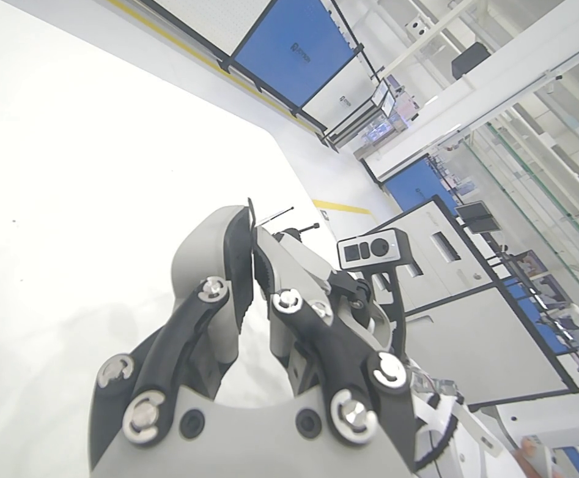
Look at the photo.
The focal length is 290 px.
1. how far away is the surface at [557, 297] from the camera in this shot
It's about 3.7 m away.
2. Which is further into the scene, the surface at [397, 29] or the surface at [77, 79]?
I'd go with the surface at [397, 29].
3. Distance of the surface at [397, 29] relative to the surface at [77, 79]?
That's roughly 5.3 m.
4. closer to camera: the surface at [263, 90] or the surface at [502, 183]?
The surface at [263, 90], I think.
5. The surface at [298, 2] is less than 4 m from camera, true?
Yep.
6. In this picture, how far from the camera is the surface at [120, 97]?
Estimated at 0.3 m.
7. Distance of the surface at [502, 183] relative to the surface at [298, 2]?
Close to 3.8 m.
